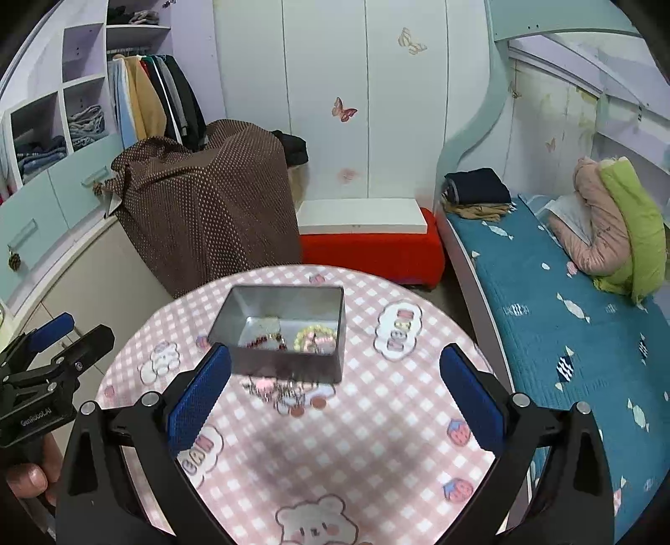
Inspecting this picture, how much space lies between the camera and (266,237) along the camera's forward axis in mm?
896

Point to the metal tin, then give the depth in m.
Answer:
(289,361), 0.247 m

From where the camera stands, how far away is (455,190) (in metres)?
1.031

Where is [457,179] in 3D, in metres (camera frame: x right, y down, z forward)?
(0.578, -0.438, 1.067)

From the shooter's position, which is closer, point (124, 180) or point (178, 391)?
point (178, 391)

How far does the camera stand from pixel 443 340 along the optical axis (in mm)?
301

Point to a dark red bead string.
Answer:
(261, 341)

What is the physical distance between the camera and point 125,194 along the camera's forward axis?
2.121 ft

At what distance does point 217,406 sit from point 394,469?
0.207 m

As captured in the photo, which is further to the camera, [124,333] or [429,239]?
[429,239]

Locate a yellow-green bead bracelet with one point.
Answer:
(316, 336)

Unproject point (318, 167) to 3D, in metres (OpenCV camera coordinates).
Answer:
(-0.087, -0.556, 1.297)

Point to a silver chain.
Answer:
(274, 390)

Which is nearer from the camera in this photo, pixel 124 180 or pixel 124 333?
pixel 124 180

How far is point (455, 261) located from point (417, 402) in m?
0.916

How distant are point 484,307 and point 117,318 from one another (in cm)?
125.7

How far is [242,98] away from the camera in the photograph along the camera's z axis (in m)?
1.050

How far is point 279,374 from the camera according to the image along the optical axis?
0.268 metres

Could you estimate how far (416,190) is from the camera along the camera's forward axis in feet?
4.324

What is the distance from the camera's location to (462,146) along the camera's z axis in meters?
1.098

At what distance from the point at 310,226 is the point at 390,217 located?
0.380 m
